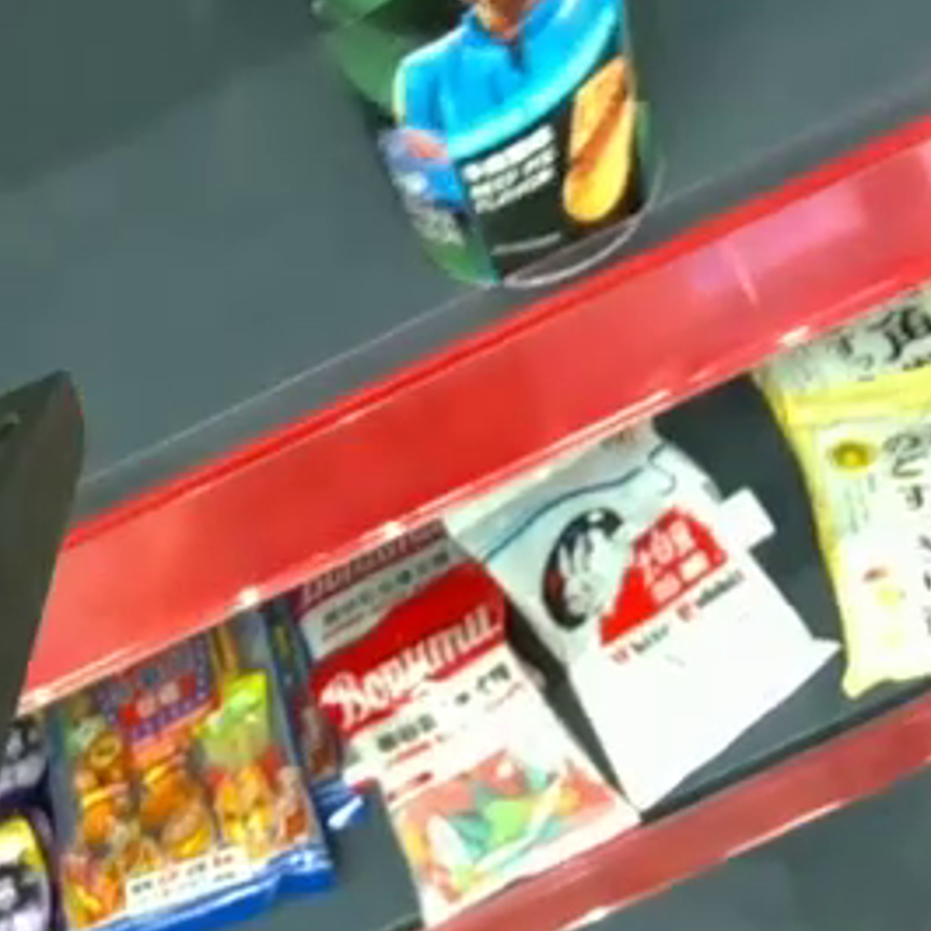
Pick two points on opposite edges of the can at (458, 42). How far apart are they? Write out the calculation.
True span ≈ 6.0 cm
Endpoints: (337, 61), (624, 18)
Apparent span = √((624 − 337)² + (61 − 18)²) = 290 px
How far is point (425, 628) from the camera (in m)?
0.658
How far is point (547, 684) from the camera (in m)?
0.654
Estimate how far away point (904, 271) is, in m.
0.285
